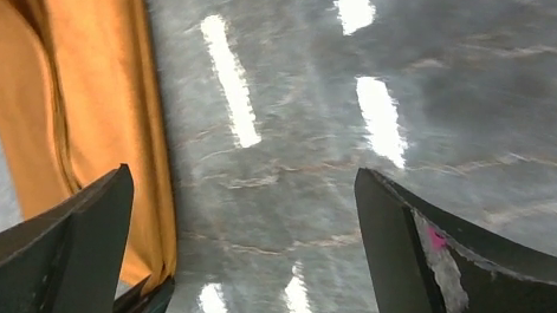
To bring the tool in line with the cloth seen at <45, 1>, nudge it left.
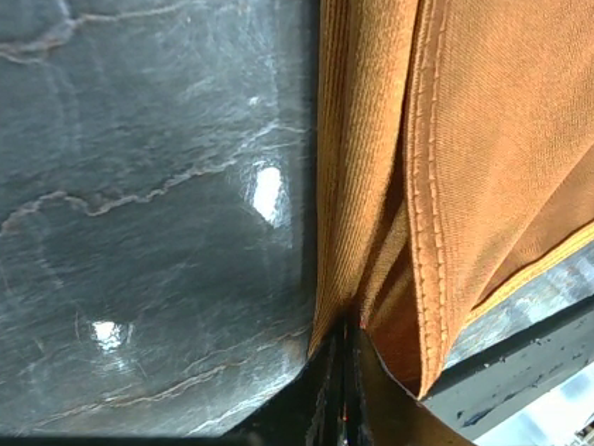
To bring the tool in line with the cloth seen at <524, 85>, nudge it right.
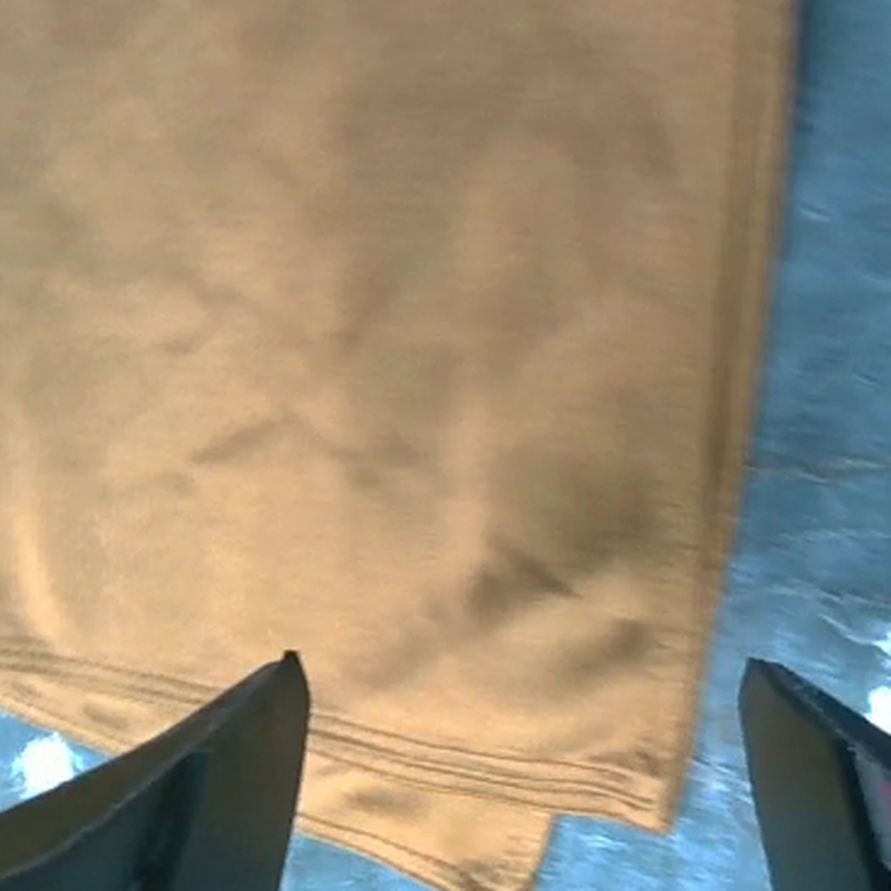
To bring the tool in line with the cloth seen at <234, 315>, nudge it left.
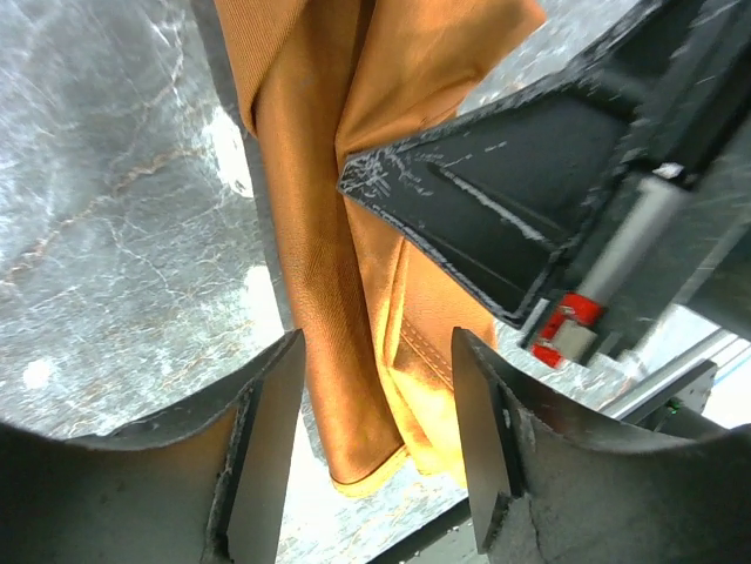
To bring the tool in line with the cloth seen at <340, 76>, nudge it left.
